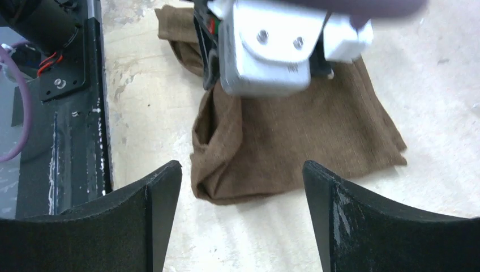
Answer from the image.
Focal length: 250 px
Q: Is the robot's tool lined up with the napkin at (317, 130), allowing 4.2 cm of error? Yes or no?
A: no
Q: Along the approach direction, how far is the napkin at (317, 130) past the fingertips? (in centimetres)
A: 8
